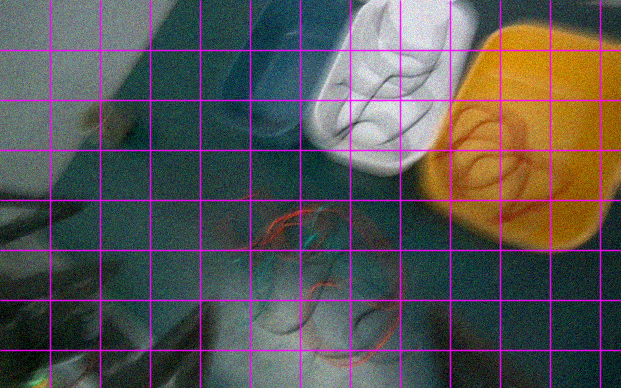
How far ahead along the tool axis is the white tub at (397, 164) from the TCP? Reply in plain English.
Roughly 179 mm.
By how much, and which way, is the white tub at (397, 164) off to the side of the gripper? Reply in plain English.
About 92 mm right, I think.
